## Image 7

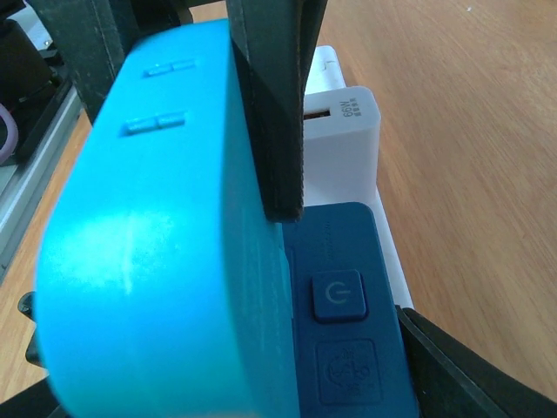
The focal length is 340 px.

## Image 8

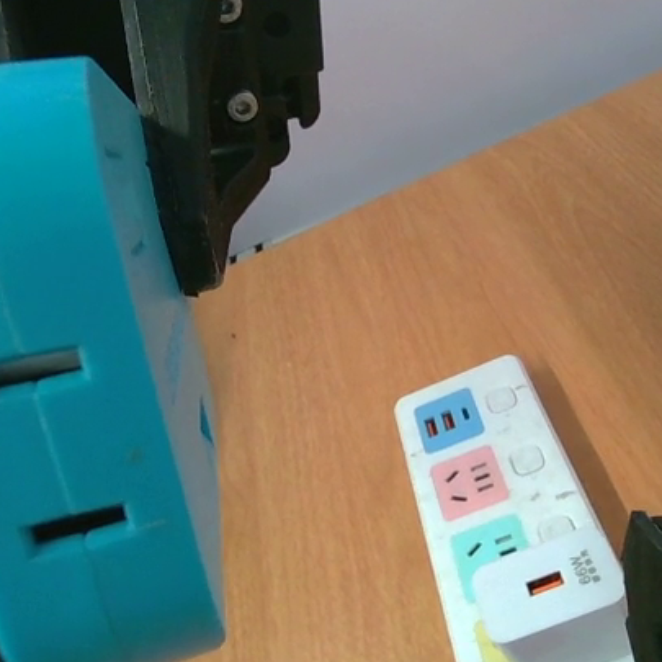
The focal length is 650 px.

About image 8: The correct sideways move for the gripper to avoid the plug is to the left.
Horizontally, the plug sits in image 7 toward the left.
